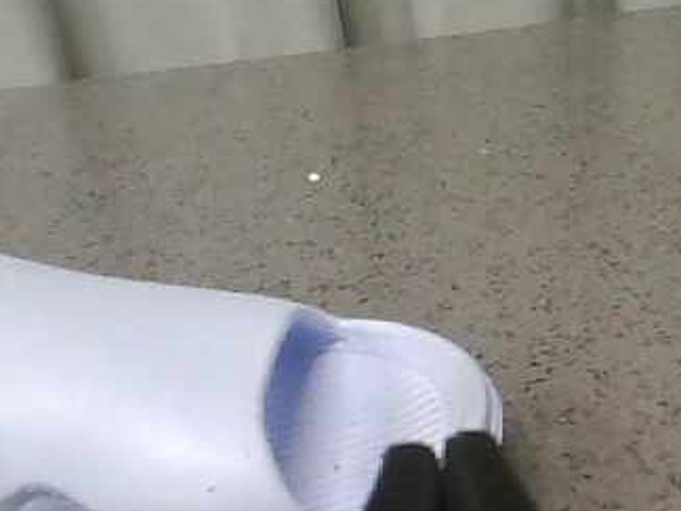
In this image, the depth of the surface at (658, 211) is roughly 35.6 cm.
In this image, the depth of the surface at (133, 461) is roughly 20.5 cm.
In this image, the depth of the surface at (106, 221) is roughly 42.8 cm.
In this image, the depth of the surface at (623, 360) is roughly 27.7 cm.
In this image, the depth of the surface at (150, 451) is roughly 20.6 cm.
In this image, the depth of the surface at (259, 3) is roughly 60.8 cm.
